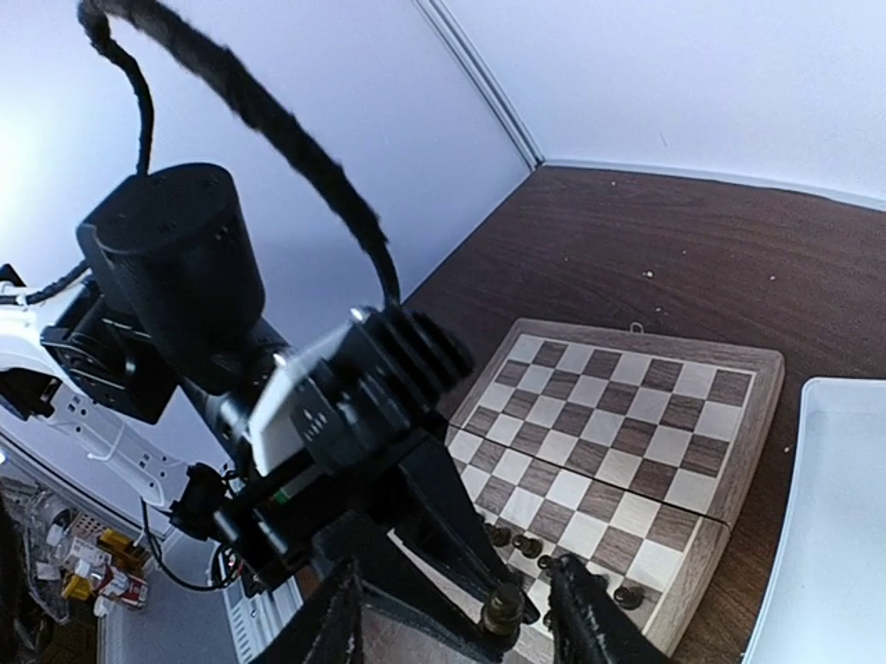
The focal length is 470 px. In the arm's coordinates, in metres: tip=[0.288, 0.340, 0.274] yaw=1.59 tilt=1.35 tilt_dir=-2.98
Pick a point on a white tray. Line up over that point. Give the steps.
White tray: at (838, 471)
Where the gripper would land: below the picture
Gap right in the picture: about 0.154 m
Gap up in the picture: about 0.088 m
Picture right, in the arm's axes = (cos(yaw), sin(yaw)) = (cos(1.59), sin(1.59)) = (-0.019, 1.000)
Picture up, in the arm's axes = (-sin(yaw), cos(yaw)) = (-1.000, -0.019)
Move = gap right * picture right + gap up * picture up = 0.154 * (-0.019, 1.000) + 0.088 * (-1.000, -0.019) = (-0.091, 0.152) m
Target = tip + move = (0.288, 0.340) + (-0.091, 0.152) = (0.197, 0.492) m
Length of the move = sqrt((-0.091)^2 + 0.152^2) = 0.177 m
Lined up already (within 0.02 m)? 0.177 >= 0.02, so no
